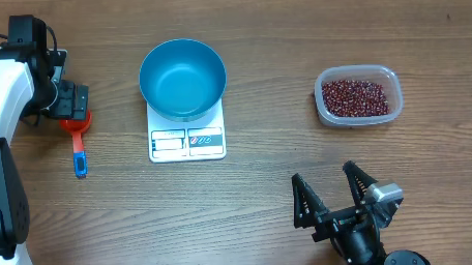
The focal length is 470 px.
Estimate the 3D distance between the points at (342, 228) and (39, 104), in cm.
51.0
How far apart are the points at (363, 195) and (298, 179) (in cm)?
12.6
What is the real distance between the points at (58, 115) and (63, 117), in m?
0.011
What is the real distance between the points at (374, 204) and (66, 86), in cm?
54.7
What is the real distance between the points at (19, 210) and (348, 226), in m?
0.448
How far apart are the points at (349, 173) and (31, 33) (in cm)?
54.8
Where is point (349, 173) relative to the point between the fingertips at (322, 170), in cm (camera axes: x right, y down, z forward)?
4.8, 0.6, 1.5
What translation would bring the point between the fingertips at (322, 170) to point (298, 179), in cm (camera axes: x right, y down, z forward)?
-4.5, 1.3, -2.6
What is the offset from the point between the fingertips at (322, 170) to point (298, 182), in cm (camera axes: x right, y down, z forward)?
-4.4, 1.8, -2.5
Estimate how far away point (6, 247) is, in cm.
51.9
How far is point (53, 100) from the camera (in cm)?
80.9
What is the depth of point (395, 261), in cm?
59.3
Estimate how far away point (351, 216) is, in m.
0.679
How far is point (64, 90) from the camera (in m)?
0.839
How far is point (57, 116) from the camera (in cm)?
83.6
